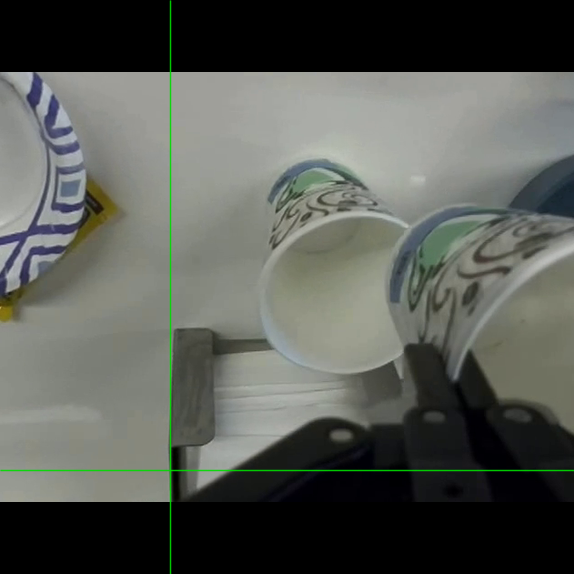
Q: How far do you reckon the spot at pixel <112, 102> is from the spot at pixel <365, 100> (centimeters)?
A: The 3D distance between the spot at pixel <112, 102> and the spot at pixel <365, 100> comes to 13.7 centimetres.
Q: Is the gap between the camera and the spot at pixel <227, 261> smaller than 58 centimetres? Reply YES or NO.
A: YES
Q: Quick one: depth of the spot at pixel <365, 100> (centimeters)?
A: The image puts the spot at pixel <365, 100> at a depth of 37.7 centimetres.
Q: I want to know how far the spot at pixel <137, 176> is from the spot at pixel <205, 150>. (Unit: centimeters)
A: The direct distance between the spot at pixel <137, 176> and the spot at pixel <205, 150> works out to 4.1 centimetres.
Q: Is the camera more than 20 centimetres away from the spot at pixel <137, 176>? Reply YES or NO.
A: YES
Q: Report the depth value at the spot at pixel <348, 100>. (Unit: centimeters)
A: The spot at pixel <348, 100> appears at a camera distance of 37.6 centimetres.
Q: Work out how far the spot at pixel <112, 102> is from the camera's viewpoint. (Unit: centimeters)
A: The camera's distance to the spot at pixel <112, 102> comes out to 36.4 centimetres.
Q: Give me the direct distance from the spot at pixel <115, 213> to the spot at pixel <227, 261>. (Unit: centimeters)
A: The distance separating the spot at pixel <115, 213> and the spot at pixel <227, 261> is roughly 7.2 centimetres.
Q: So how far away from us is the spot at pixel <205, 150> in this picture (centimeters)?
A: The camera's distance to the spot at pixel <205, 150> comes out to 38.2 centimetres.
